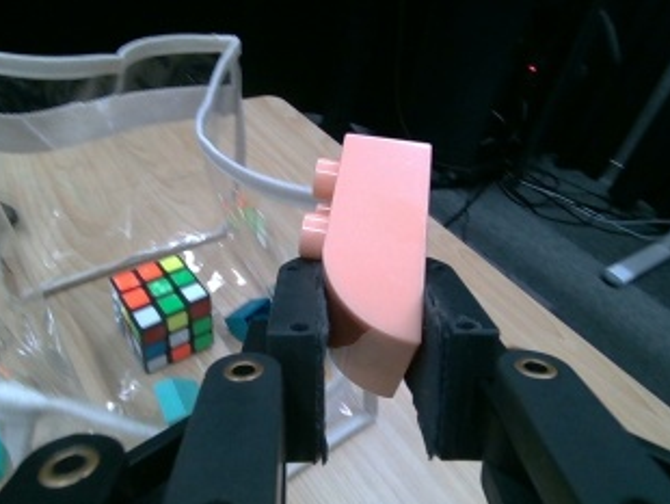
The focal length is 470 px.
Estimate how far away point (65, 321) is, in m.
0.379
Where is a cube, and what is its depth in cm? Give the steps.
Position in the image: (161, 295)
Edges: (147, 262), (182, 360)
Size in pixels = sqrt((182 - 147)**2 + (360 - 262)**2) = 104 px
Physical size ~ 7.9 cm
Depth = focal length * physical size / size in pixels = 470 * 7.9 / 104 = 35.7 cm
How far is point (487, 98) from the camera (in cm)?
160.9
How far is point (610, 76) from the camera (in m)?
1.848
